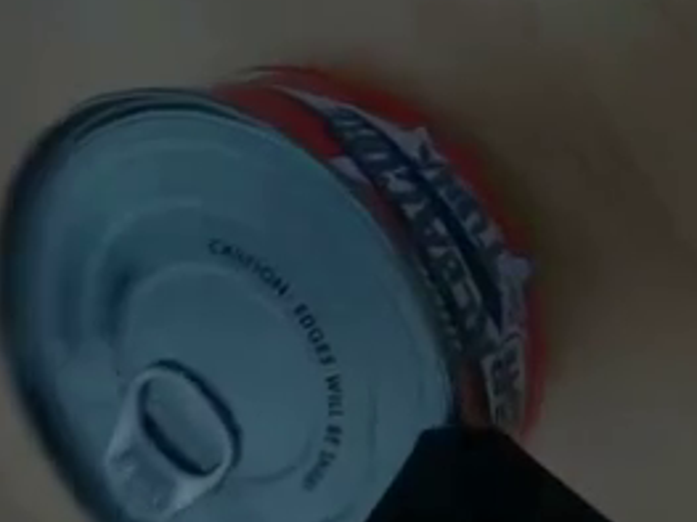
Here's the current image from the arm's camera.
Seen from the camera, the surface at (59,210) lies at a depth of 135 mm.
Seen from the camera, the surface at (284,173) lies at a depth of 116 mm.
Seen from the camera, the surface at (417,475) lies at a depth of 85 mm.
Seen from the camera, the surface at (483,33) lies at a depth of 130 mm.
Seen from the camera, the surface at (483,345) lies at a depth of 121 mm.
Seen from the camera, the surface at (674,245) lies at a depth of 129 mm.
